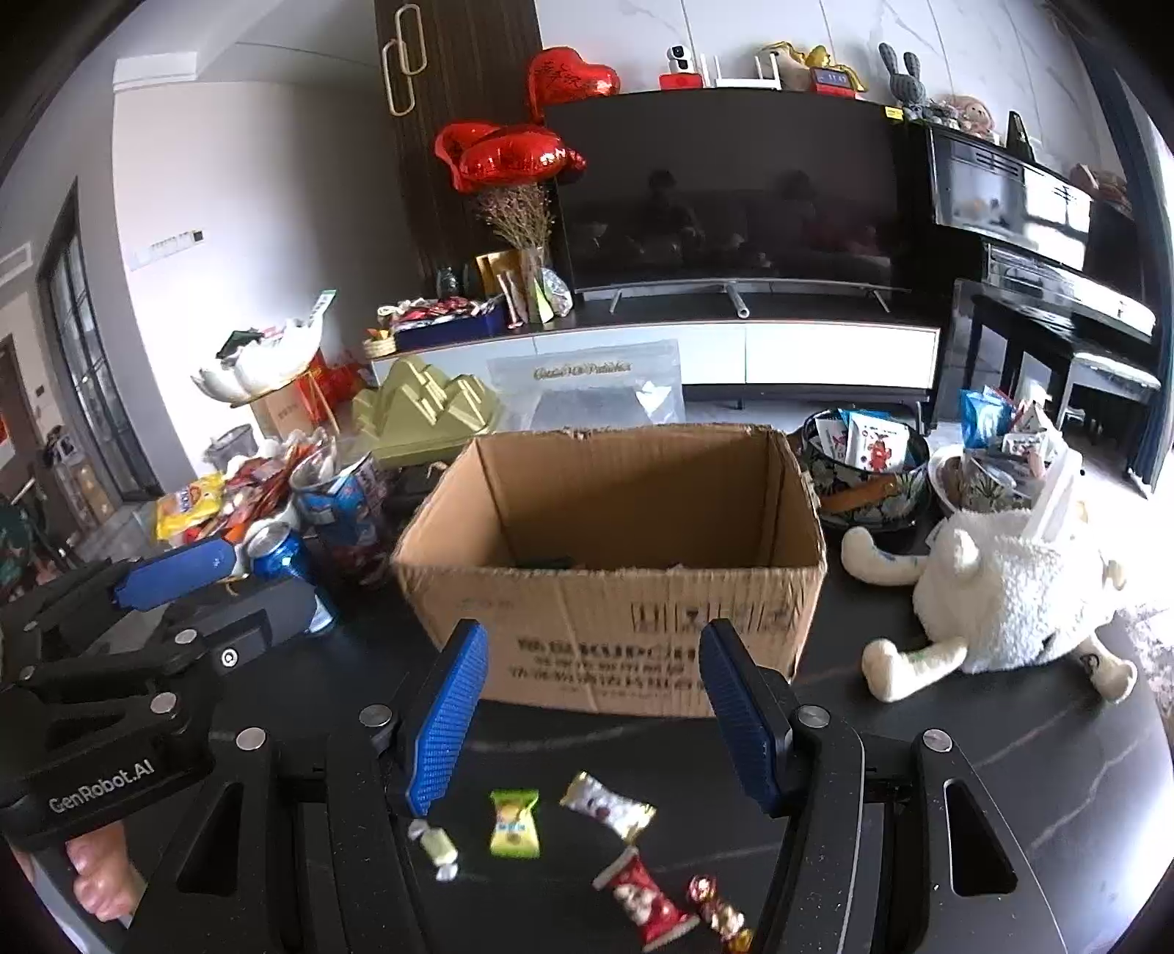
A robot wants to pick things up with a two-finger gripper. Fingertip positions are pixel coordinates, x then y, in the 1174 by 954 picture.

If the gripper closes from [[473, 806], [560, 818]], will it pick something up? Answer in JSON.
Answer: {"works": true}

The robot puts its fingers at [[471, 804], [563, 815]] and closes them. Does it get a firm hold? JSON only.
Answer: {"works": true}

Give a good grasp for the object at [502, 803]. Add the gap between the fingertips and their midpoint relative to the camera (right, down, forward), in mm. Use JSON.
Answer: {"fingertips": [[462, 822], [566, 815]], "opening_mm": 72, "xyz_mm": [-52, 205, 239]}

